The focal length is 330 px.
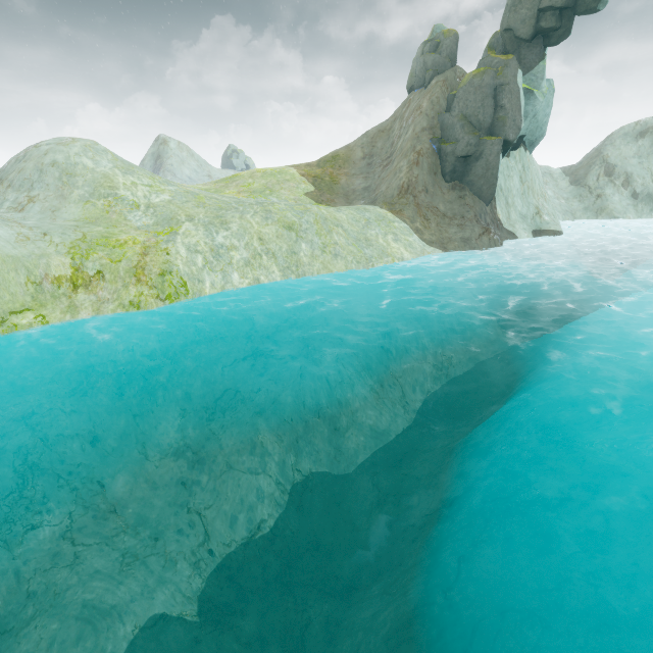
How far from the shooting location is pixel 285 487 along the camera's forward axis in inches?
520

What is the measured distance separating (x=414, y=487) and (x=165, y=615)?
8.67 metres

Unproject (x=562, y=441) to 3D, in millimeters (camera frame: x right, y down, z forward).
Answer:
(6002, 2917, 8297)

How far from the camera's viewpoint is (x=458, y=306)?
840 inches

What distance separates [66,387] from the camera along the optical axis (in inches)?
469

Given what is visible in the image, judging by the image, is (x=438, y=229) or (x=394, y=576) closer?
(x=394, y=576)

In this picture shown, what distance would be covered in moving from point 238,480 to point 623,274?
3301cm

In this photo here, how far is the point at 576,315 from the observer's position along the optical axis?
24.4 metres

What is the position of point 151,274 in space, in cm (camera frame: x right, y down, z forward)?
(-819, -241, 1527)

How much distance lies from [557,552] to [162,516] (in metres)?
11.2

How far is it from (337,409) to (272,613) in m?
7.24

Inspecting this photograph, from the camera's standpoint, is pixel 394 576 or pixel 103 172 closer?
pixel 394 576

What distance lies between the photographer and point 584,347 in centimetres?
1267

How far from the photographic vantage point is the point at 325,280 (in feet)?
64.0

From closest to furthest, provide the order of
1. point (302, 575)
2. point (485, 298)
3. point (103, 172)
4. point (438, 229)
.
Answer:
point (302, 575), point (103, 172), point (485, 298), point (438, 229)

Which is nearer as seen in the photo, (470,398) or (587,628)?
(587,628)

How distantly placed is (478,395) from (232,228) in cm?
1663

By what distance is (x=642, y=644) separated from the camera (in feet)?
15.0

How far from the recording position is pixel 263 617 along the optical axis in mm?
10805

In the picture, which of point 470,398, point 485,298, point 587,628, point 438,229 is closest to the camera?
point 587,628

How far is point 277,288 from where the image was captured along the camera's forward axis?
18297 mm

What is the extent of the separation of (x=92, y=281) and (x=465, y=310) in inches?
819

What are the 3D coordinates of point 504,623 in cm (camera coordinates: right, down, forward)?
(321, 536, 588)
